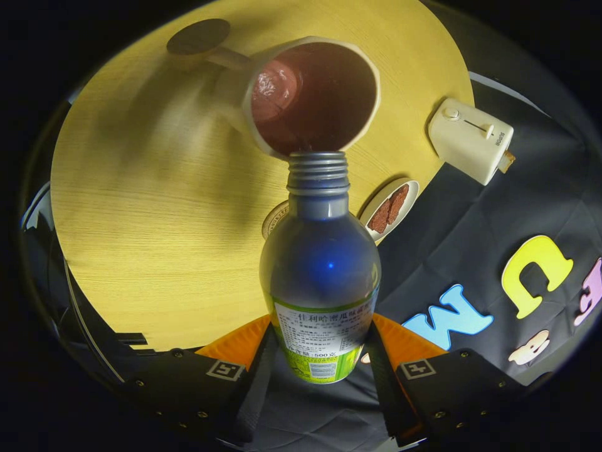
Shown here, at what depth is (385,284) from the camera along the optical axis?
726 mm

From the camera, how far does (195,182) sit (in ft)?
0.673

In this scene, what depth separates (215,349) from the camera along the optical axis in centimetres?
8.7

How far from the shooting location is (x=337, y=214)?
8.7cm

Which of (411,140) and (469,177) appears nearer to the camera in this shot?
(411,140)

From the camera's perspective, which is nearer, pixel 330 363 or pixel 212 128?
pixel 330 363

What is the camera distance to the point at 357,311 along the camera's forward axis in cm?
8.8

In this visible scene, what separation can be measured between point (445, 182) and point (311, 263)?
2.415 ft

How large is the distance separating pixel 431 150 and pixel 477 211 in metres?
0.329

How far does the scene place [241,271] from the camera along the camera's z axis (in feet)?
1.179

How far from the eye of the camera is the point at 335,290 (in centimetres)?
8.0

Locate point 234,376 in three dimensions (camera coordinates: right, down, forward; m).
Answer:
(-0.031, 0.073, 0.061)

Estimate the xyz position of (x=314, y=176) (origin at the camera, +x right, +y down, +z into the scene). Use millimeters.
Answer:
(5, -23, 80)

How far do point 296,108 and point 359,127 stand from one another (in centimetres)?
7.4

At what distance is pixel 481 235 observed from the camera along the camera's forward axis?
49.6 cm

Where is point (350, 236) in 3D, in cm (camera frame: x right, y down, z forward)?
(2.1, 0.5, 8.5)

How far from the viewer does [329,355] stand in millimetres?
98

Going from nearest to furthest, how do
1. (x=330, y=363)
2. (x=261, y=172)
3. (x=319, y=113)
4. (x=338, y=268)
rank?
(x=338, y=268) → (x=330, y=363) → (x=319, y=113) → (x=261, y=172)

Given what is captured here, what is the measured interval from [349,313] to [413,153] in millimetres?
437

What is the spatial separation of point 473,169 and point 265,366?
518mm

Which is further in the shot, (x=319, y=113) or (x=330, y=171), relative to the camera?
(x=319, y=113)

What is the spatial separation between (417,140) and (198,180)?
1.356ft

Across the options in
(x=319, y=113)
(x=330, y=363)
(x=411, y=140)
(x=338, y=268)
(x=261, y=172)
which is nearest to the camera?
(x=338, y=268)
